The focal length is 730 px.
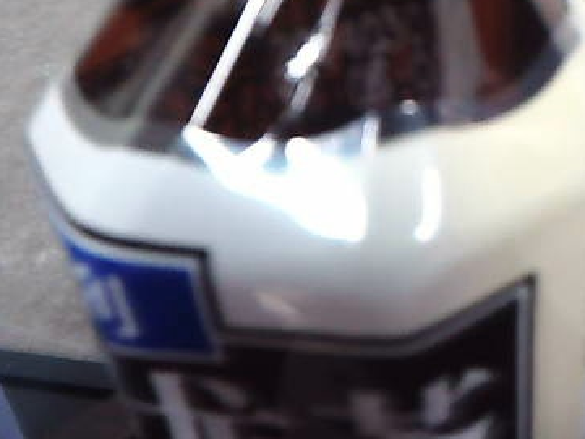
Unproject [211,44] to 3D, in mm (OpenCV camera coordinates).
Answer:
(-7, -16, 66)

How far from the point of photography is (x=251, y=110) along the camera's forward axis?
6.3 centimetres

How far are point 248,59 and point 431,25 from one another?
0.02m

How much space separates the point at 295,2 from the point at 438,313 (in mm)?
30

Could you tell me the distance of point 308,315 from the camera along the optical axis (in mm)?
62

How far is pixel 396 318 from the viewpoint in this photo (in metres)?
0.06

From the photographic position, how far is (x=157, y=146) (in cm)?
6.3

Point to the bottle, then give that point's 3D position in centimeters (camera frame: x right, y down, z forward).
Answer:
(344,214), at (0.4, 0.0, 6.0)

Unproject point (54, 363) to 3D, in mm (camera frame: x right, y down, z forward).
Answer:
(-81, 49, 267)

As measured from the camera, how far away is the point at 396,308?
61mm

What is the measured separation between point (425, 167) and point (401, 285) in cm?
1.0

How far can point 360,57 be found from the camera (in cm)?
6.4

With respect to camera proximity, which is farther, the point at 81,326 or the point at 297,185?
the point at 81,326

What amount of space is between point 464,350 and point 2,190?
324 millimetres

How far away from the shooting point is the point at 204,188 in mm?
61

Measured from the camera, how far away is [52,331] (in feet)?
0.93

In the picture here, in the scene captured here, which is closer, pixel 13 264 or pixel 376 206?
pixel 376 206
